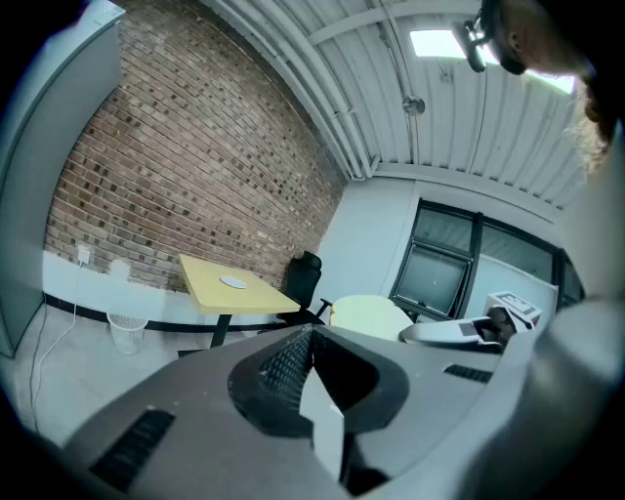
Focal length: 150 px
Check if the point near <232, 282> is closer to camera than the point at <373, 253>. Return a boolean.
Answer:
True
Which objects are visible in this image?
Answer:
Tables, a black chair, a wastebasket, a cabinet, windows and a ceiling light.
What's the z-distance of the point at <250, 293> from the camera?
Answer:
0.77m.
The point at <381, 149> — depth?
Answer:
1.90m.
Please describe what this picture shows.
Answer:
A wide-angle view from a gripper shows a room with a brick wall, a yellowish table, a black chair, a wire wastebasket and dark-framed windows, with part of a person at the upper right.
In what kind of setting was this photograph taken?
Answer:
An indoor room resembling an office or workshop.
